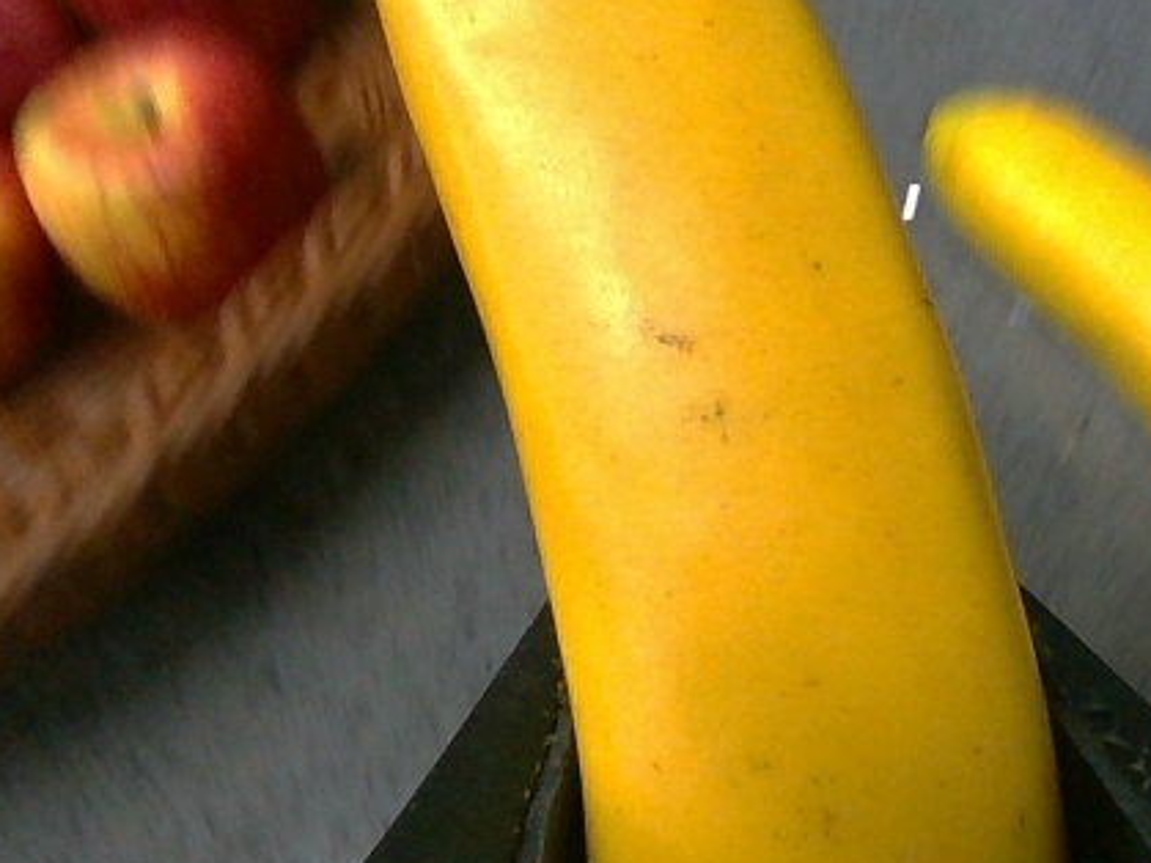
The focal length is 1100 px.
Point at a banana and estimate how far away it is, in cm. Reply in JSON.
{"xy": [808, 699], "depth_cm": 6.7}
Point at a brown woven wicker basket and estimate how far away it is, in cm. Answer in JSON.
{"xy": [133, 452], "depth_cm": 22.1}
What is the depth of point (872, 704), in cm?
6.8
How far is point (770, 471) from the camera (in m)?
0.07
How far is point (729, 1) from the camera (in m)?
0.08
